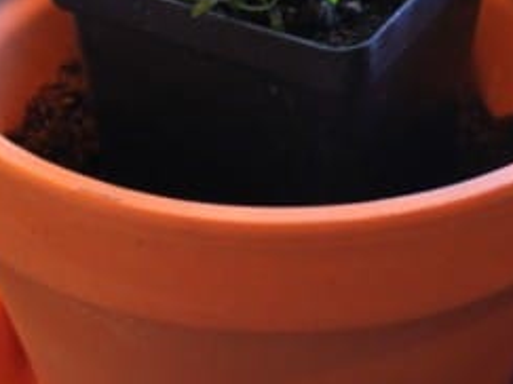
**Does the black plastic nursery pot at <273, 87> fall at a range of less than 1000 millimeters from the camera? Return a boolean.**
true

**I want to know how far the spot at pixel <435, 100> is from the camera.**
roughly 615 millimeters

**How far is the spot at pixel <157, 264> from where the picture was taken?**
roughly 533 millimeters

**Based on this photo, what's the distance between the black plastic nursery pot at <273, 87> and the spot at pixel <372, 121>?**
roughly 28 millimeters

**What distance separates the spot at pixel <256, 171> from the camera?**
roughly 590 millimeters

